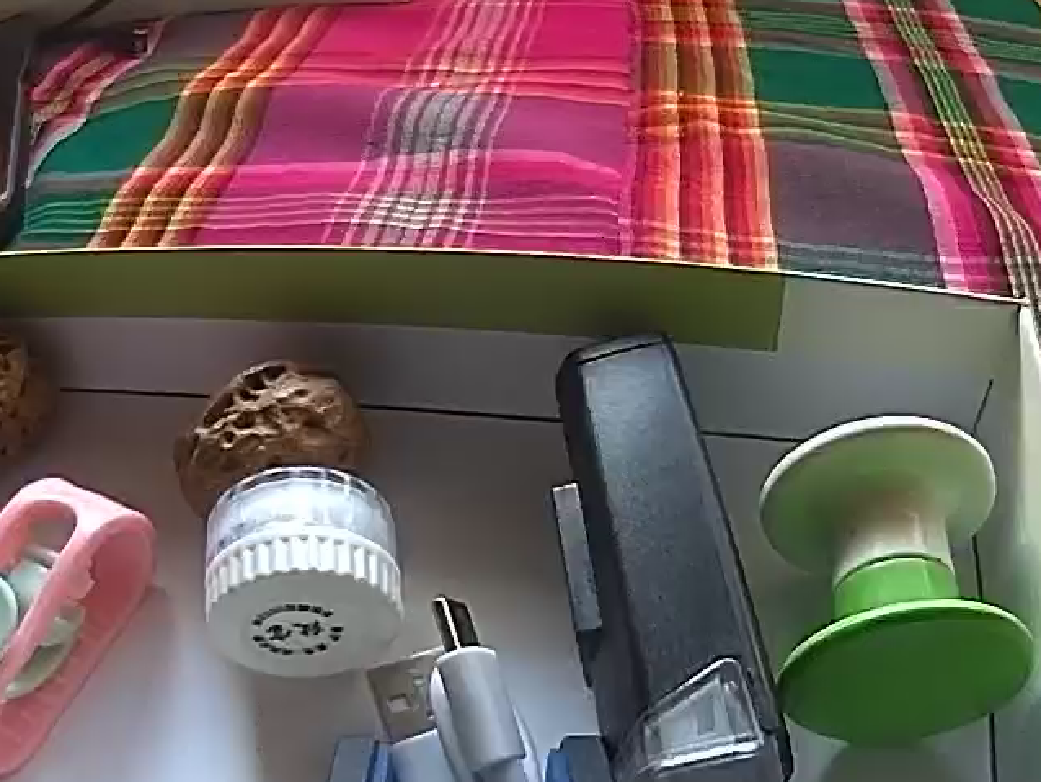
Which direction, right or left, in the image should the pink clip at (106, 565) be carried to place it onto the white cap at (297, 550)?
Right.
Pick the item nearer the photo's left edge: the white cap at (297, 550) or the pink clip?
The pink clip.
